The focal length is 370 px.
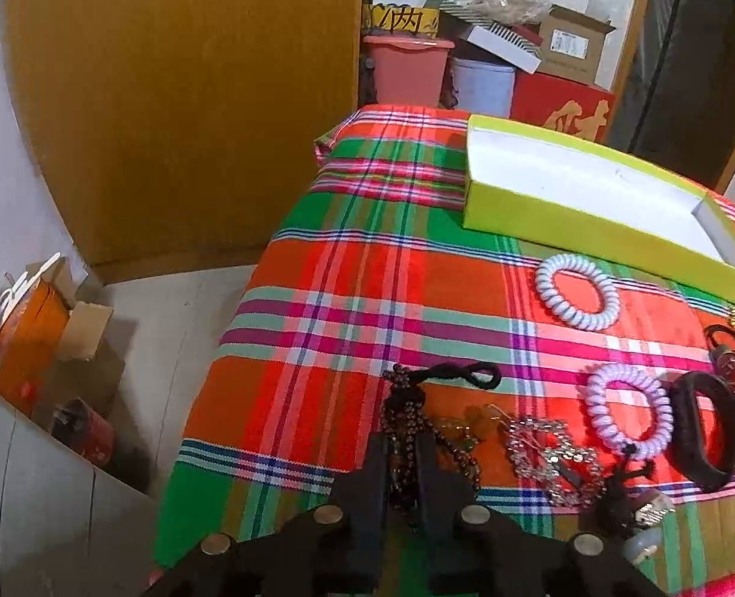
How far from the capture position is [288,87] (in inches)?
24.06

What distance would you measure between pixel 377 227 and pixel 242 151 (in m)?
0.614

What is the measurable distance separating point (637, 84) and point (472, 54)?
1.111 m

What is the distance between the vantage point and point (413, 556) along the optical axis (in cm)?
10.1

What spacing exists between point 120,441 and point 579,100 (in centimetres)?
157.7

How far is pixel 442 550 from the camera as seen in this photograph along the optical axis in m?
0.060

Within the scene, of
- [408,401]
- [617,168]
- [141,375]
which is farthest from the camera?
[141,375]

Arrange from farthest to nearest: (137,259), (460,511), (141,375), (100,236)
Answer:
(137,259)
(100,236)
(141,375)
(460,511)

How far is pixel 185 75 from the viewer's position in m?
0.552

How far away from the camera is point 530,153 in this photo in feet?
1.010

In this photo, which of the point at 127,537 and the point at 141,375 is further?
the point at 141,375

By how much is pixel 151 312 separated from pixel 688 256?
1.045 meters

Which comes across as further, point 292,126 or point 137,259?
point 137,259

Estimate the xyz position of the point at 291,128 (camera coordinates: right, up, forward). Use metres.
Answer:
(-0.158, 0.347, 0.678)

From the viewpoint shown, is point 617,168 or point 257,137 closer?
point 617,168

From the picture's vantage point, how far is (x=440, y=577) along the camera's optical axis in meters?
0.054

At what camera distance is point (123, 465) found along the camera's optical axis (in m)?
0.544

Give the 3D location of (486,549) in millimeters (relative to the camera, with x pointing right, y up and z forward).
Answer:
(23, -49, 57)

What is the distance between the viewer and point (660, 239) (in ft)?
0.593

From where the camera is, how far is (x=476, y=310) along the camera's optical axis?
17.6 centimetres

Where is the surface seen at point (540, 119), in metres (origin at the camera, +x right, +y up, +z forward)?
(0.537, 0.605, 0.997)

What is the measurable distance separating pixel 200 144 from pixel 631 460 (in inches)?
32.65

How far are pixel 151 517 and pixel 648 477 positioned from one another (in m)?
0.589
